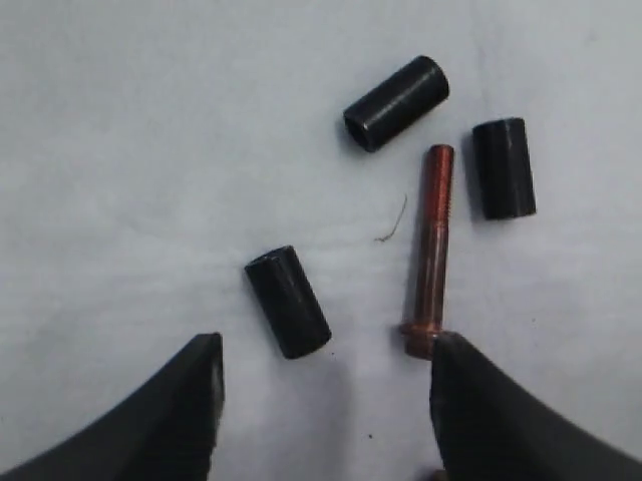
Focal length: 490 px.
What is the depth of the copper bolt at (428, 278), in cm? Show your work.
Real span ≈ 7.8 cm
Opposite edges: (417, 357), (447, 145)
Apparent span = √((447 - 417)² + (357 - 145)²) = 214 px
Depth = focal length · real span / apparent span = 490 · 7.8 / 214 = 17.9 cm
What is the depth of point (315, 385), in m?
0.19
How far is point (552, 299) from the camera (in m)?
0.20
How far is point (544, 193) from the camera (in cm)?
20.0
